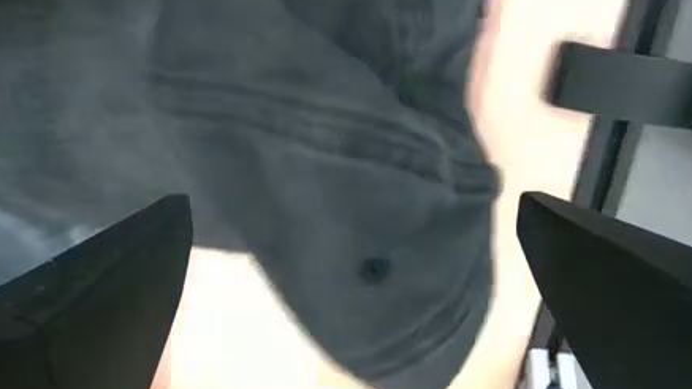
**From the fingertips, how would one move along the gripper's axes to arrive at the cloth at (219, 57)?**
39 mm to the left, 15 mm up, 76 mm forward

